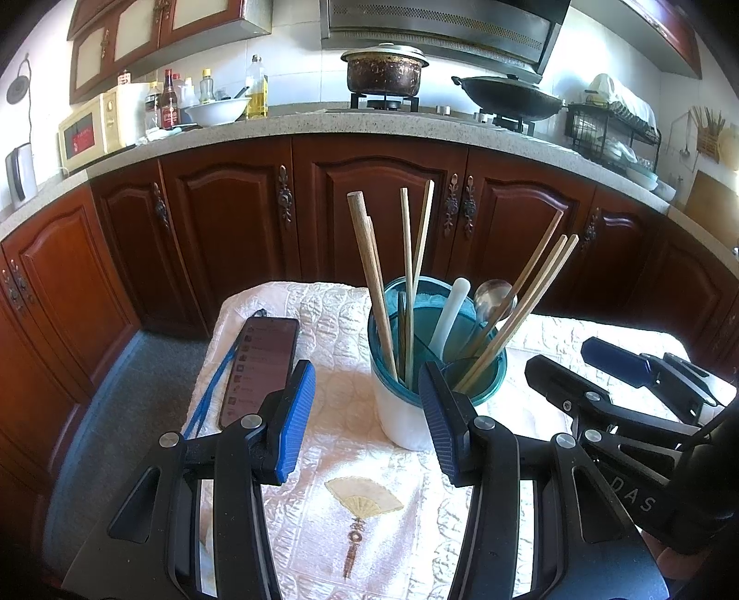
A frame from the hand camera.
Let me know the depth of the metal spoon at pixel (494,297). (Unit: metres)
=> I'd say 0.239 m.
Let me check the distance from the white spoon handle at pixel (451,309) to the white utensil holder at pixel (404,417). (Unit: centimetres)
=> Best guess: 9.4 cm.
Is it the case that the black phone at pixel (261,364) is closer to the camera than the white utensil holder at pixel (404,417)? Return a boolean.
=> false
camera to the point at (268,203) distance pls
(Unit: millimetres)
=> About 636 mm from the camera.
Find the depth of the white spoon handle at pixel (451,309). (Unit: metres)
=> That's 0.223 m.
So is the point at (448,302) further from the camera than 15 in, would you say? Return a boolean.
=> false
